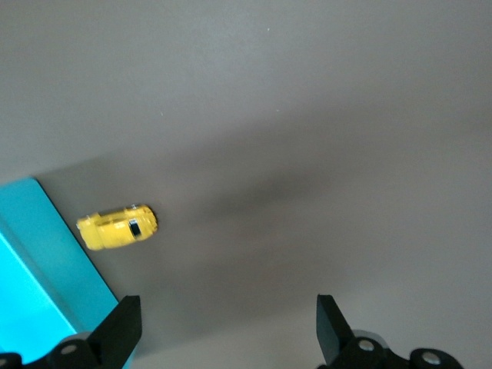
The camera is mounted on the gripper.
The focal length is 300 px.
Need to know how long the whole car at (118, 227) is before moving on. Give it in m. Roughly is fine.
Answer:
0.10 meters.
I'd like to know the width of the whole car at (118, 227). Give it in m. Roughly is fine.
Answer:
0.05 meters.
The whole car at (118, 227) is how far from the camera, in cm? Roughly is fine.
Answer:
39 centimeters.
